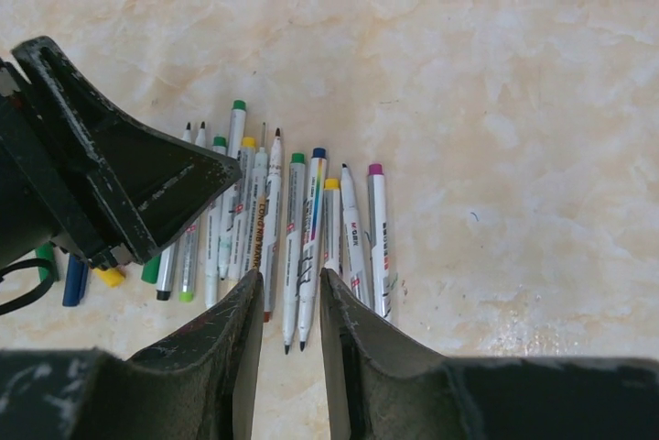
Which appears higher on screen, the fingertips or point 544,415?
the fingertips
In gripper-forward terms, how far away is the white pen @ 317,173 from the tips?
4.6in
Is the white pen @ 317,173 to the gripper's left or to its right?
right
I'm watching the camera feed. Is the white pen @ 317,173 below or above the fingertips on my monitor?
above
